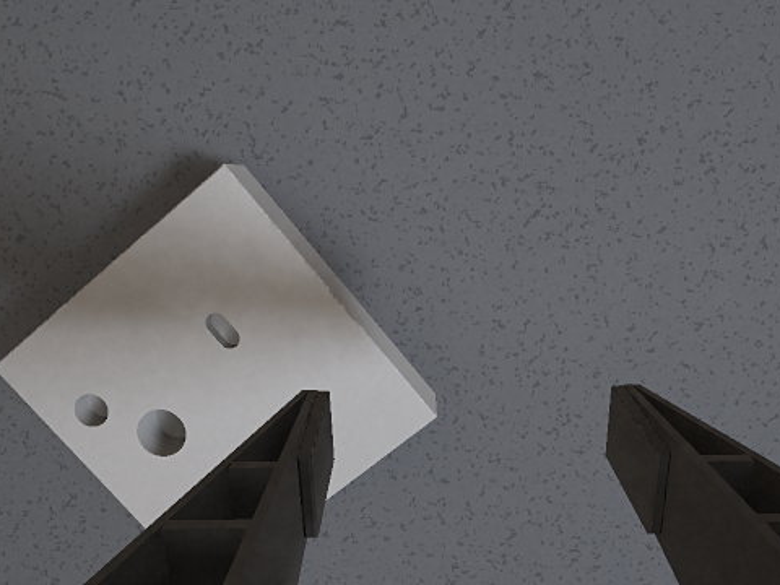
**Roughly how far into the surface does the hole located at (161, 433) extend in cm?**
1.4 centimeters

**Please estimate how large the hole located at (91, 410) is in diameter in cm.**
1.0 centimeters

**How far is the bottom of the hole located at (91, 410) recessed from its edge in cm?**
0.8 centimeters

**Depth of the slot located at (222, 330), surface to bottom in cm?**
0.4 centimeters

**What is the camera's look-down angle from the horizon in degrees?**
79°

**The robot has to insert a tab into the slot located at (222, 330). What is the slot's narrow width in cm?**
0.6 centimeters

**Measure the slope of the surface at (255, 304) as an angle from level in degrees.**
0°

